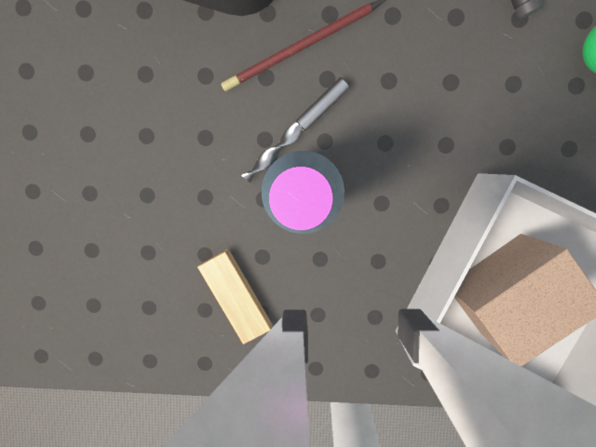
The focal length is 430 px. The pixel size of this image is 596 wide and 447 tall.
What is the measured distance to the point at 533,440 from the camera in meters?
0.08

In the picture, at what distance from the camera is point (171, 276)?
1.204ft

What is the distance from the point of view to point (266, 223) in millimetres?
358

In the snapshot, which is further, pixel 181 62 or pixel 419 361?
pixel 181 62

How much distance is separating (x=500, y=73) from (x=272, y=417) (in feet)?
1.10

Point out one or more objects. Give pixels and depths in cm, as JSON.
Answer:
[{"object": "block", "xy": [236, 296], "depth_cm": 35.3}, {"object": "pen", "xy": [301, 45], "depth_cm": 33.1}, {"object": "box", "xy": [527, 297], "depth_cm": 29.0}, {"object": "bottle", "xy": [303, 192], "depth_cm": 20.3}]

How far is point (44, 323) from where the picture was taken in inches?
14.82

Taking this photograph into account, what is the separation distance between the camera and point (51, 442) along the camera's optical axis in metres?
1.26

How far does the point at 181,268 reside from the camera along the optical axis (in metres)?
0.37

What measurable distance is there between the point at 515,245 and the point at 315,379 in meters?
0.20

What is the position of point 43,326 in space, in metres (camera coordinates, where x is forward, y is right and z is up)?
(0.377, -0.224, -0.090)

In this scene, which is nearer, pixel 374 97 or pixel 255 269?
pixel 374 97

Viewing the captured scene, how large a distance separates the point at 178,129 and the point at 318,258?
0.16 m

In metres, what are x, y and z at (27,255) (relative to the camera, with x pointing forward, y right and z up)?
(0.369, -0.233, -0.028)

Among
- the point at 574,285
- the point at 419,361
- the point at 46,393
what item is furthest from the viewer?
the point at 46,393

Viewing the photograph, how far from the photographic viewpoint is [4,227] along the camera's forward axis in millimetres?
366

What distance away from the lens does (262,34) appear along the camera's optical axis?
338 mm

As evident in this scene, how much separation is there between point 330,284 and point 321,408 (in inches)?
38.40
